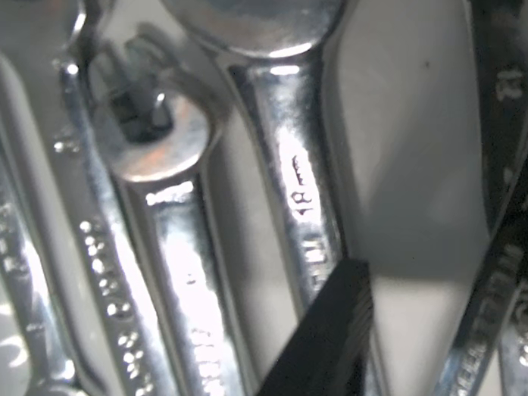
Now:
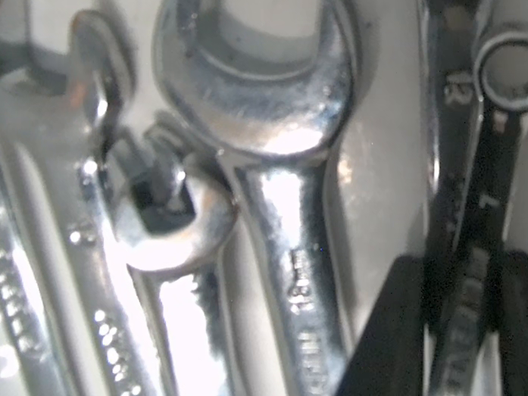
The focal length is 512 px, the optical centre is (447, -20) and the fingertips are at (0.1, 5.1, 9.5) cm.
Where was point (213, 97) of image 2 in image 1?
out of view
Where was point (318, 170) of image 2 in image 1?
[315, 71]
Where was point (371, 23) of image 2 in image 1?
out of view
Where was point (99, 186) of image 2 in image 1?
[81, 95]
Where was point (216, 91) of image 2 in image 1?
out of view
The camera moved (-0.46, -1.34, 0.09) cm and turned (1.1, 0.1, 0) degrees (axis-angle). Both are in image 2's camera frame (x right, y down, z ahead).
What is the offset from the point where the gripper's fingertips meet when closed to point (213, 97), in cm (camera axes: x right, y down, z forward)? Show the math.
Same point in image 1: out of view, so can't triangulate
Depth ≈ 8.9 cm
Right of the camera = (x - centre x) * depth / focal length = (213 - 447) * 8.9 / 512 = -4.1 cm
Down from the camera = (y - centre y) * depth / focal length = (97 - (-20)) * 8.9 / 512 = 2.0 cm
Offset = (right, down, depth) - fingertips = (-4.1, 2.0, 8.9) - (0.1, 5.1, 9.5) = (-4.2, -3.1, -0.6) cm
Between the fingers? no
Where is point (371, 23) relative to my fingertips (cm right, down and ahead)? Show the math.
Same point in image 1: out of view, so can't triangulate
Depth ≈ 8.9 cm
Right of the camera = (x - centre x) * depth / focal length = (371 - 447) * 8.9 / 512 = -1.3 cm
Down from the camera = (y - centre y) * depth / focal length = (23 - (-20)) * 8.9 / 512 = 0.7 cm
Offset = (right, down, depth) - fingertips = (-1.3, 0.7, 8.9) - (0.1, 5.1, 9.5) = (-1.4, -4.4, -0.6) cm
Between the fingers? no
